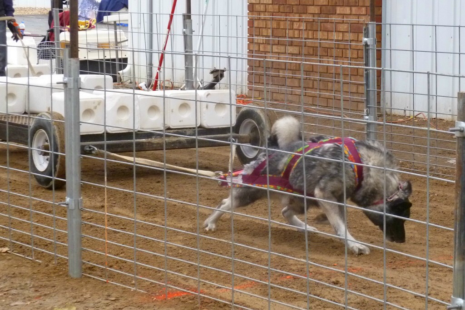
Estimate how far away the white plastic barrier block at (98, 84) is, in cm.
1483.5
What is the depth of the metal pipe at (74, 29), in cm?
738.3
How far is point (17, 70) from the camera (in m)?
17.30
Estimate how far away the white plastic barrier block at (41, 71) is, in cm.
1778.3
